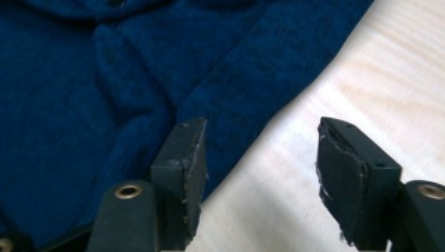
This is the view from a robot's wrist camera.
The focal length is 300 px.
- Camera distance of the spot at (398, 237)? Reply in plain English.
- 2.5 inches or so.
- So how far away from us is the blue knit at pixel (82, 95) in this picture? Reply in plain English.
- 6.4 inches.
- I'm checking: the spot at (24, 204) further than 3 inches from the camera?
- yep
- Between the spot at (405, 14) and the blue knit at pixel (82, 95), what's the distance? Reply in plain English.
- Roughly 7.8 inches in a straight line.
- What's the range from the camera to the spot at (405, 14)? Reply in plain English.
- Looks like 7.2 inches.
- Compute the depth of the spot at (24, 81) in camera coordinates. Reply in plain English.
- It's 6.7 inches away.
